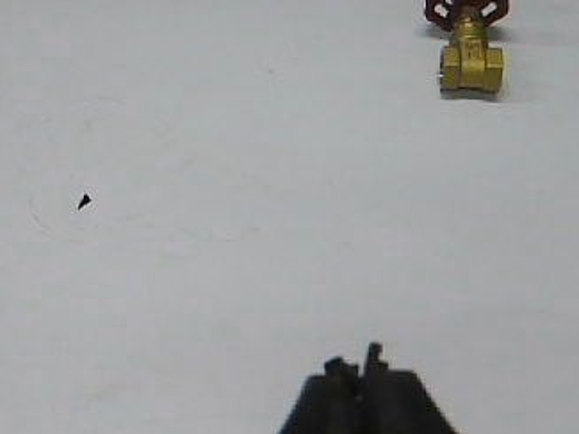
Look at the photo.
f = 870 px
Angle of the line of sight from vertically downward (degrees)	43
